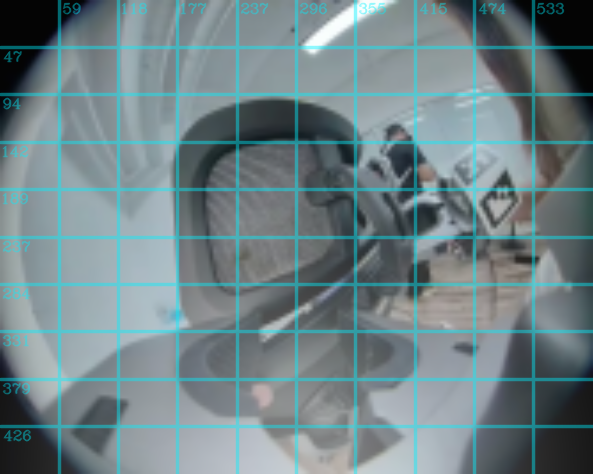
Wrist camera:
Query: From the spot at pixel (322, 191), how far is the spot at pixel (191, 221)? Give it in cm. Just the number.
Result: 10.7
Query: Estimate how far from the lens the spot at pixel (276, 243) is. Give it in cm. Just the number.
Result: 11.2
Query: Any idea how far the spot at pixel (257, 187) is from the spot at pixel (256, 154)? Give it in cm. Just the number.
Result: 2.9
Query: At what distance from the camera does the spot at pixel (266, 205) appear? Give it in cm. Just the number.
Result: 10.9
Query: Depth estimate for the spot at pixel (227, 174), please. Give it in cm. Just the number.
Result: 9.9
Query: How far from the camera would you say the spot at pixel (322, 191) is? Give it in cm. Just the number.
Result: 11.6
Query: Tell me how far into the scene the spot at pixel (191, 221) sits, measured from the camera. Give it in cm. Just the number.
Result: 8.8
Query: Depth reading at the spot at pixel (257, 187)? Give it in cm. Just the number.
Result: 10.6
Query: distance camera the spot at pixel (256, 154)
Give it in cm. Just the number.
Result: 10.3
